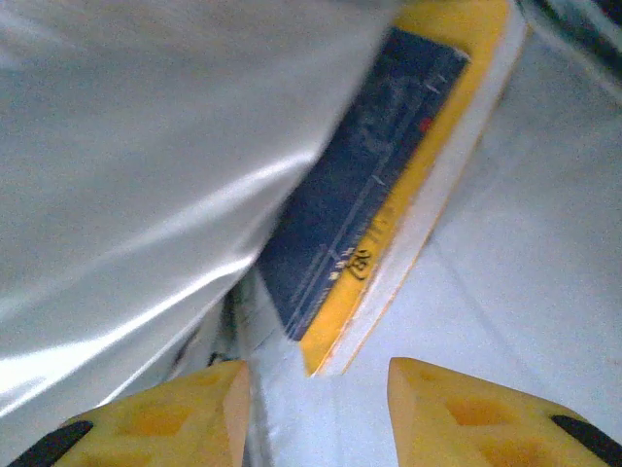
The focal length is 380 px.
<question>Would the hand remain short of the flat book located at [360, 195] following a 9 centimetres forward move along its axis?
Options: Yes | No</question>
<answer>Yes</answer>
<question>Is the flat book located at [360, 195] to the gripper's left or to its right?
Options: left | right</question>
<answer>right</answer>
